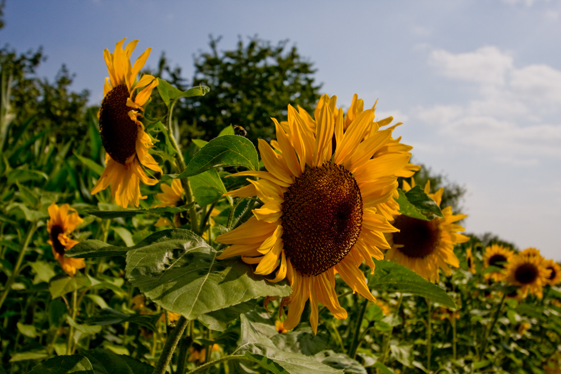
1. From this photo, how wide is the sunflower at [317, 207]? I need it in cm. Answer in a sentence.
The true width of the sunflower at [317, 207] is 25.8 cm.
